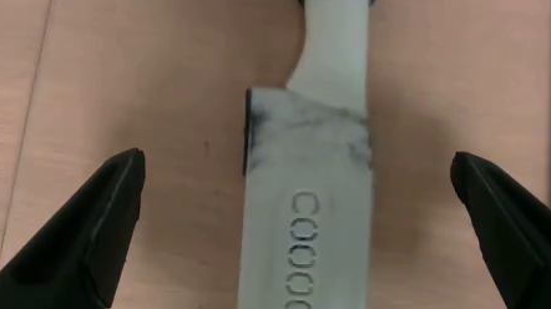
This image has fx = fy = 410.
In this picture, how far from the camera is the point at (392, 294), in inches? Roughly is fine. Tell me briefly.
The point at (392, 294) sits 6 inches from the camera.
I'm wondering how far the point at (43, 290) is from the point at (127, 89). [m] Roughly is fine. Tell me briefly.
The point at (127, 89) and the point at (43, 290) sit about 0.11 meters from each other.
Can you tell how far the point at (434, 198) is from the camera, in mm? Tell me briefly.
Looking through the camera, the point at (434, 198) is about 160 millimeters away.
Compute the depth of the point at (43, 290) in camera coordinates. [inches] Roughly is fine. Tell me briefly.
Relative to the camera, the point at (43, 290) sits at a depth of 3 inches.
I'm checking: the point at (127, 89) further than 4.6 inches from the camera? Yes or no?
Yes.
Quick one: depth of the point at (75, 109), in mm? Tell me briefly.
In this image, the depth of the point at (75, 109) is roughly 164 millimeters.
